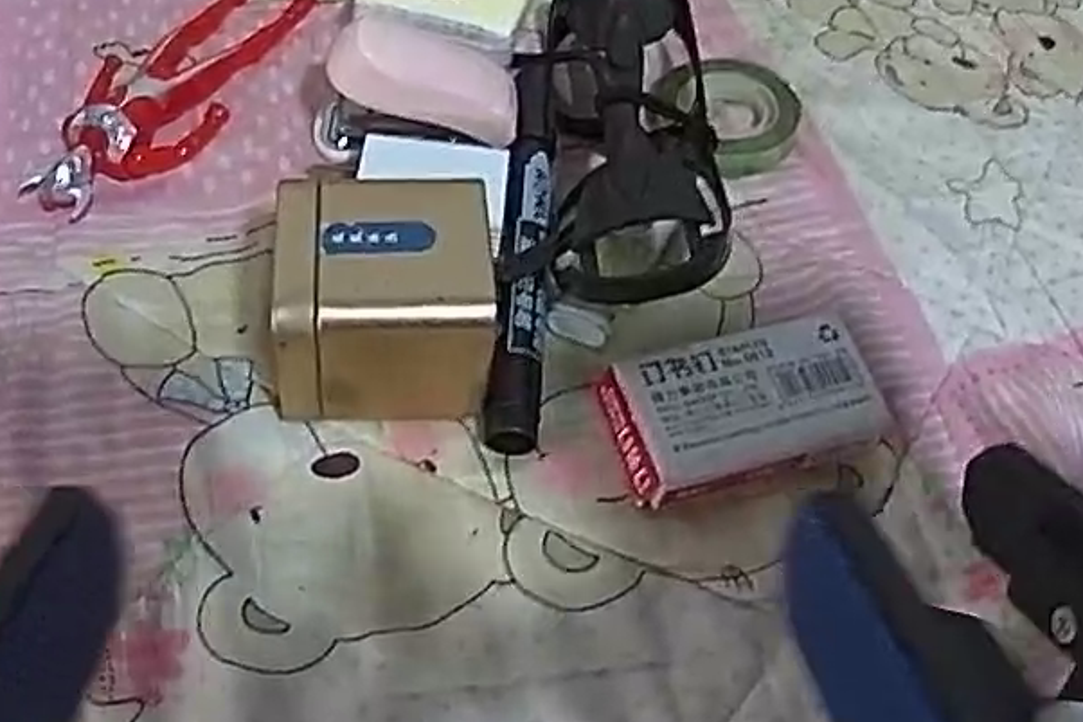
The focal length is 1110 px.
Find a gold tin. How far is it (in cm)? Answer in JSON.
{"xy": [385, 301], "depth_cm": 24.6}
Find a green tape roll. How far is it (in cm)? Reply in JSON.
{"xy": [736, 112], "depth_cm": 36.1}
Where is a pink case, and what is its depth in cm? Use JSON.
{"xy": [421, 81], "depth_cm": 32.1}
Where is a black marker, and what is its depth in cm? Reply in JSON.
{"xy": [529, 294], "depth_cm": 29.1}
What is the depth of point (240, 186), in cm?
33.0
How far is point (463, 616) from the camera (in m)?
0.246
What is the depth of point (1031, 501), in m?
0.138
